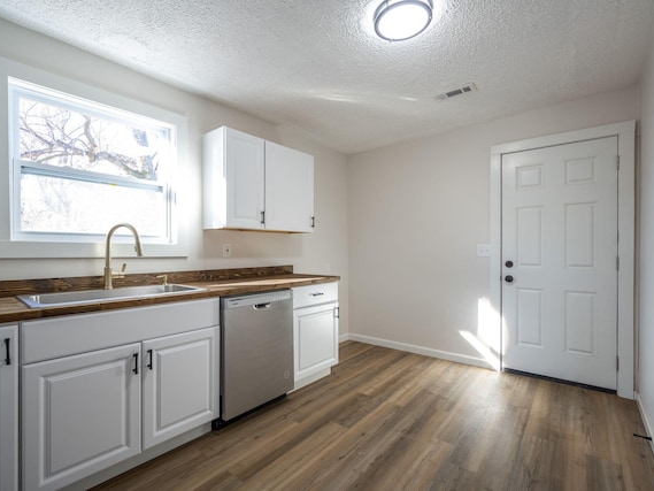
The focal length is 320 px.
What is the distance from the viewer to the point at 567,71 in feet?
7.38

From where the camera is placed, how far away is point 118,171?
2.20 m

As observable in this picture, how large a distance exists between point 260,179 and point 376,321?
88.2 inches

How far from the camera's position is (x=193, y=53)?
1991 mm

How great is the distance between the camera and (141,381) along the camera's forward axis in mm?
1643

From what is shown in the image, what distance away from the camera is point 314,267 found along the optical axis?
366cm

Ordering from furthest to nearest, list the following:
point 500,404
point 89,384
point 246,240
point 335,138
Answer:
point 335,138
point 246,240
point 500,404
point 89,384

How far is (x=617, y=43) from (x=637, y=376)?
230 cm

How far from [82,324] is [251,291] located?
0.93m

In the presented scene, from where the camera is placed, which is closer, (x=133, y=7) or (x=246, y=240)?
(x=133, y=7)

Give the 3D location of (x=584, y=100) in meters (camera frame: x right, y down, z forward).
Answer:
(2.10, -1.18, 2.65)

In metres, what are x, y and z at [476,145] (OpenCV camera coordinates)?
(1.46, -0.98, 3.17)

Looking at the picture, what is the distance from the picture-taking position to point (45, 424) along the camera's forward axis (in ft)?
4.42

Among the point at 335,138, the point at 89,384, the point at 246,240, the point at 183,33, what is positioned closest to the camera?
the point at 89,384

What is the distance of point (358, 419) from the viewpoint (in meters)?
2.19

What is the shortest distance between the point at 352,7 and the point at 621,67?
195 centimetres

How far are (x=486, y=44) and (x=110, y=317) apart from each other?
2572 mm

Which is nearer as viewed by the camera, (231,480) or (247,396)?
(231,480)

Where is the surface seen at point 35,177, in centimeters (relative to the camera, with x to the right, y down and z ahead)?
(-173, -40, 185)

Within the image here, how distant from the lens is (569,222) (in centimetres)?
270

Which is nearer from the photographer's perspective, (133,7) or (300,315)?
(133,7)

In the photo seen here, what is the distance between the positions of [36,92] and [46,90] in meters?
0.06

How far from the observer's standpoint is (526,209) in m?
2.90
